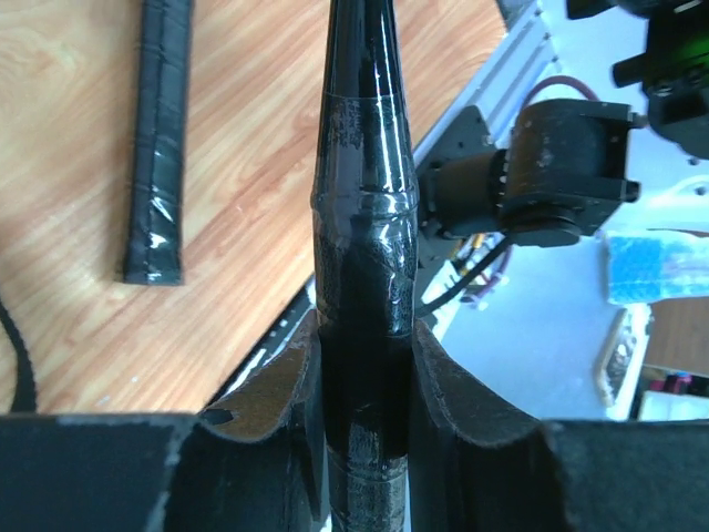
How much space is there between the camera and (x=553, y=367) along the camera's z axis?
1.799 ft

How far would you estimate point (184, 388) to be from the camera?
25.5 centimetres

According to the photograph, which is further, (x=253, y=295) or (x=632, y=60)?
(x=253, y=295)

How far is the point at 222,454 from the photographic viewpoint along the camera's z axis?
42mm

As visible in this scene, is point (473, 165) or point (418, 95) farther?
point (418, 95)

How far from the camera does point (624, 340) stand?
0.689 meters

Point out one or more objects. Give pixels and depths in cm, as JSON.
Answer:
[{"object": "brown cabinet", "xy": [701, 339], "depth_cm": 274.3}]

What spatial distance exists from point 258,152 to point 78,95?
9.6 centimetres

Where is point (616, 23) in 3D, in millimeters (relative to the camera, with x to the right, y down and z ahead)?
(292, -270, 518)

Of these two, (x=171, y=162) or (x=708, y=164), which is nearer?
(x=171, y=162)

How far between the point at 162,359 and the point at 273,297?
0.073m

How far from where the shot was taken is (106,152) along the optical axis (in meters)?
0.233

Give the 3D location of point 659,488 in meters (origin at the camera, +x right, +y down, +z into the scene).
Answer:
(0.020, 0.015, 0.031)

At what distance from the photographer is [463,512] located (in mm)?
61

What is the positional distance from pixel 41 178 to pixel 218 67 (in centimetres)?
11.2

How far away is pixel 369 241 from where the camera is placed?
0.099 metres

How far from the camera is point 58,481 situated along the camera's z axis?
3.2cm

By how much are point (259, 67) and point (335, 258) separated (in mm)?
228
